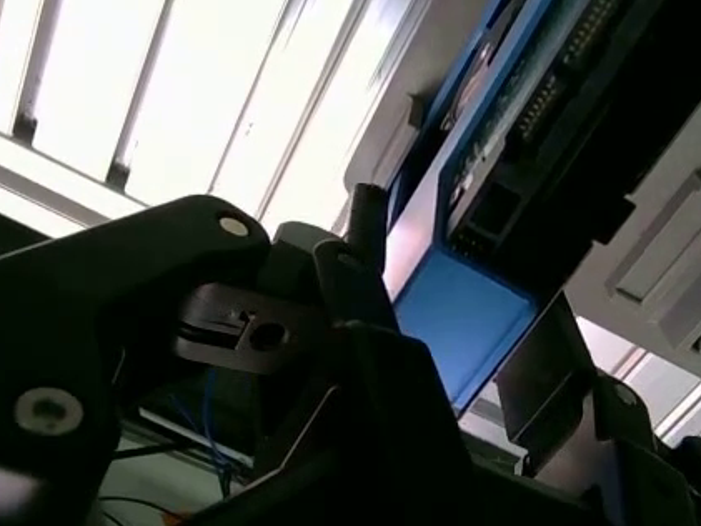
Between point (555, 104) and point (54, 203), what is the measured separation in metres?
0.25

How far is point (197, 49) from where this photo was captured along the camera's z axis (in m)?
0.26

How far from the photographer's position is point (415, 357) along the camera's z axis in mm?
93

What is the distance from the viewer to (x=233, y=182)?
281 mm

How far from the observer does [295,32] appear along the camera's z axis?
250mm

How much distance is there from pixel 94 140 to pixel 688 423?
11.78 inches

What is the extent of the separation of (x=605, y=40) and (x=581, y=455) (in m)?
0.07

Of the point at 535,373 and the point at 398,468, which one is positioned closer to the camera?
the point at 398,468

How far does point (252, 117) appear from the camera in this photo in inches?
10.52

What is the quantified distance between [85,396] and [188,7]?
21.4 cm

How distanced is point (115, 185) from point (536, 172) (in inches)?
8.88

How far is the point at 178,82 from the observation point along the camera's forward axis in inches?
10.41

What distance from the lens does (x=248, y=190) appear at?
0.923 feet

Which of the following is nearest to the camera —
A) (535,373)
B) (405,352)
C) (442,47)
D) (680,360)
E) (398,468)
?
(398,468)

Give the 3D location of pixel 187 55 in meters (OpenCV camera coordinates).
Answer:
(-0.061, -0.078, 0.260)

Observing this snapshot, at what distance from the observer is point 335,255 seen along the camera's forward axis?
0.387ft

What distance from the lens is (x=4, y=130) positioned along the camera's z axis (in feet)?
0.93

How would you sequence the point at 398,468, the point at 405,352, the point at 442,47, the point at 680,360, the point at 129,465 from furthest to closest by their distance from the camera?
the point at 129,465, the point at 680,360, the point at 442,47, the point at 405,352, the point at 398,468

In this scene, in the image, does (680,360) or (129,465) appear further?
(129,465)

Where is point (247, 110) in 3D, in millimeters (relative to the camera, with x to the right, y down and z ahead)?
(-40, -59, 266)

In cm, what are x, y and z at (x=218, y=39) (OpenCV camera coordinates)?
(-4.8, -8.3, 25.5)

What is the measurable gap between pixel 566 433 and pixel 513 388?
0.02 meters

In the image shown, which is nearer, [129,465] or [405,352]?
[405,352]
